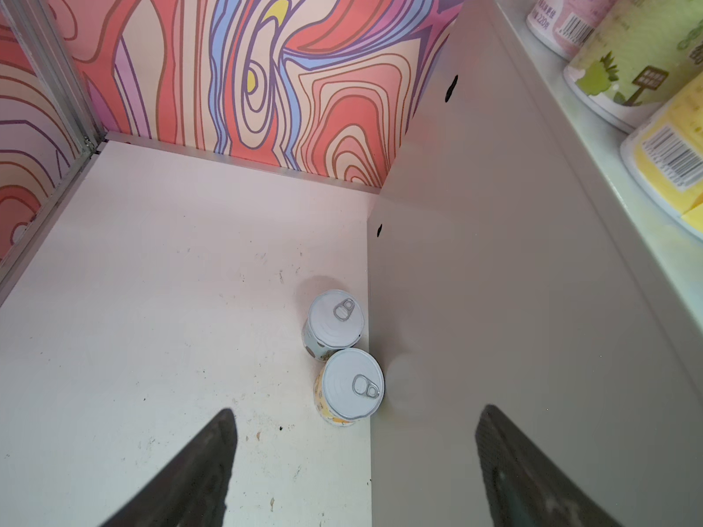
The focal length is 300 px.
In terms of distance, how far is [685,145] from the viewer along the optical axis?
0.402ft

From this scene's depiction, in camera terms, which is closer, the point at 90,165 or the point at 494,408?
the point at 494,408

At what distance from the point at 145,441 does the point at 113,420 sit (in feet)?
0.14

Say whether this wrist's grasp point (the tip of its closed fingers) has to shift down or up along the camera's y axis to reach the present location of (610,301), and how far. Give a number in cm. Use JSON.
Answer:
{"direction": "up", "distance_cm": 3.5}

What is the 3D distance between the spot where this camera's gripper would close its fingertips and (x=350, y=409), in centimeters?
25.6

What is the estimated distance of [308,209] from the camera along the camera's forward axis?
539mm

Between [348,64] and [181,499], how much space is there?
0.52 meters

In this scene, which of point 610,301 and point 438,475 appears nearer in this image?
point 610,301

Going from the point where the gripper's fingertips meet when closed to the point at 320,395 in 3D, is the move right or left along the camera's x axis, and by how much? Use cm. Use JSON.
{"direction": "left", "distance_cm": 3.5}

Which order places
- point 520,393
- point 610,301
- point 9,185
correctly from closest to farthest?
1. point 610,301
2. point 520,393
3. point 9,185

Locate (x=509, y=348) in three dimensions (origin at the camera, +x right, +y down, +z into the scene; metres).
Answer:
(0.093, 0.046, 0.172)

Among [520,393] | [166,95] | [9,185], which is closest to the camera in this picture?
[520,393]

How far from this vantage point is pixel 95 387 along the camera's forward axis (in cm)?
33.2

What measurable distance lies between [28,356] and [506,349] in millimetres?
476

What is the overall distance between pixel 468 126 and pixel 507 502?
0.25 metres

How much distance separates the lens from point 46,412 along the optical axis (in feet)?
1.02

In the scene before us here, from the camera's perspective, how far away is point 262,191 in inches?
20.97

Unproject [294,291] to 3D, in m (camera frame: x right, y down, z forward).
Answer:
(-0.086, 0.040, 0.450)

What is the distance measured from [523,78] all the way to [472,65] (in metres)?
0.08

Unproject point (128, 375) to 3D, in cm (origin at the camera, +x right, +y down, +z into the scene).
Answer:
(-25.6, 12.0, 34.5)

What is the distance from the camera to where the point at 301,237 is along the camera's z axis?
1.652ft

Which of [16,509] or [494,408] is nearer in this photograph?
[494,408]

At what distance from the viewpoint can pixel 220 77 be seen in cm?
46.8

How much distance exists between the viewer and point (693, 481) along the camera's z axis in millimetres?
92

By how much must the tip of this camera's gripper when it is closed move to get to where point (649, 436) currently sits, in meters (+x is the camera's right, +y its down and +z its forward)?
(0.105, 0.008, 0.009)

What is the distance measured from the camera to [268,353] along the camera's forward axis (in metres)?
0.39

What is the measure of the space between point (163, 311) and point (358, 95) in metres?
0.43
